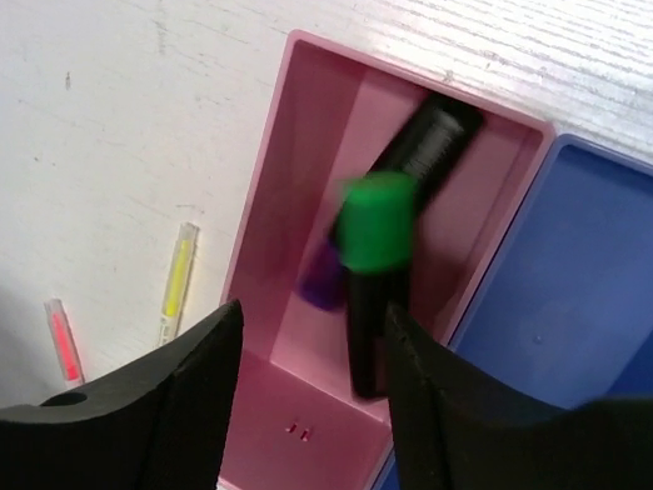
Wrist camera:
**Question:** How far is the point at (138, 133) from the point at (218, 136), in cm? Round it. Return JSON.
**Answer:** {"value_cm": 5}

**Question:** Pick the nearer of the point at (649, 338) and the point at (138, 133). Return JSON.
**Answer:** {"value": "point at (649, 338)"}

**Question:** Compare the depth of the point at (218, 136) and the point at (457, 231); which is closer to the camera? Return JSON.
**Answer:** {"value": "point at (457, 231)"}

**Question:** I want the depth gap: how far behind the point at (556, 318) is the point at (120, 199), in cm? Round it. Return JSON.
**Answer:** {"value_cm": 7}

